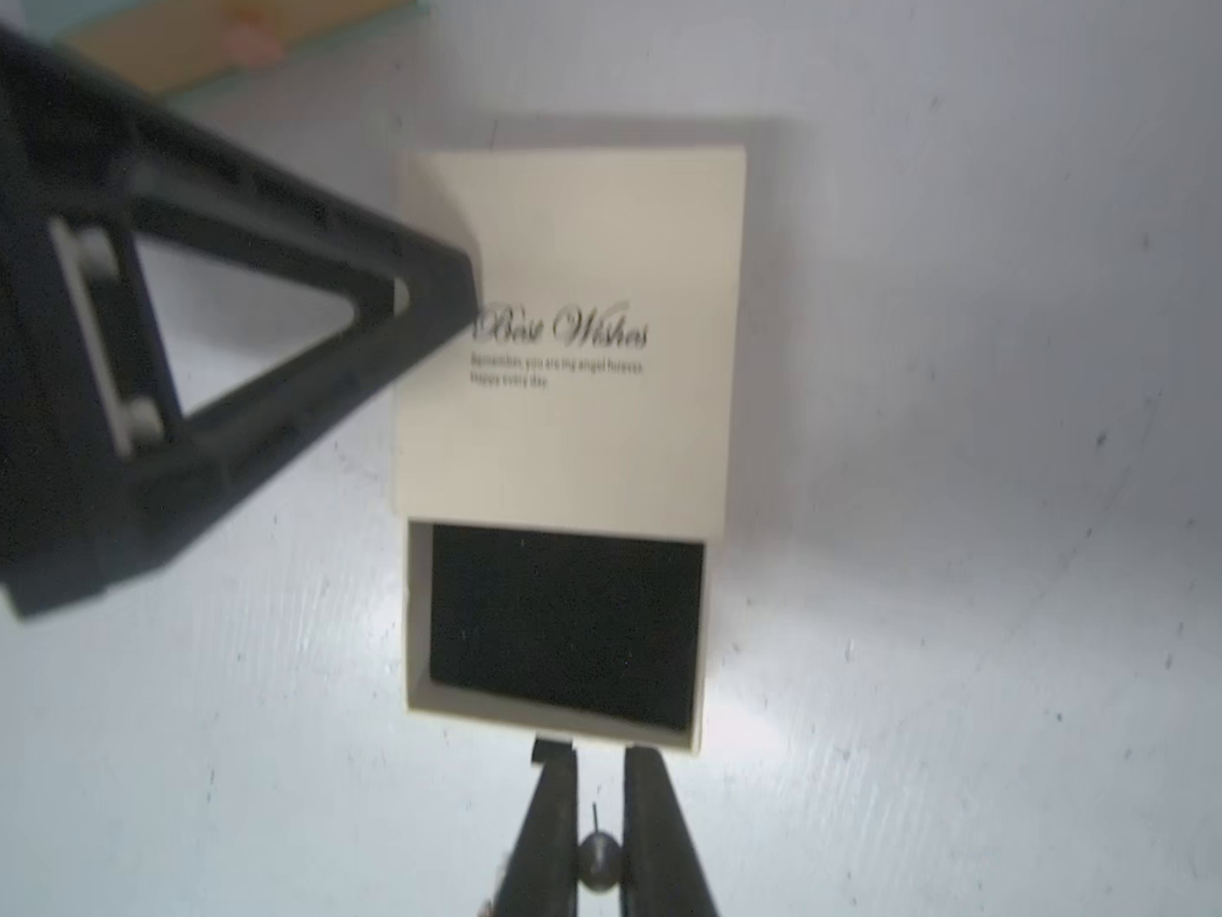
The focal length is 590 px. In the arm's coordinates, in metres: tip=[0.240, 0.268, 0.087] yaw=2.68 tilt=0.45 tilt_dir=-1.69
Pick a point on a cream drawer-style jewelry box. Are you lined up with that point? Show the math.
Cream drawer-style jewelry box: at (569, 331)
Spot straight below the gripper: (596, 626)
Gap right in the picture ≈ -0.005 m
Gap up in the picture ≈ 0.069 m
Picture right, in the arm's axes = (cos(yaw), sin(yaw)) = (cos(2.68), sin(2.68)) = (-0.895, 0.445)
Picture up, in the arm's axes = (-sin(yaw), cos(yaw)) = (-0.445, -0.895)
Move = gap right · picture right + gap up · picture up = -0.005 · (-0.895, 0.445) + 0.069 · (-0.445, -0.895) = (-0.026, -0.064) m
Target = tip + move = (0.240, 0.268) + (-0.026, -0.064) = (0.214, 0.204) m
Distance to move = √((-0.026)² + (-0.064)²) = 0.069 m
Lined up (within 0.02 m)? 0.069 ≥ 0.02, so no
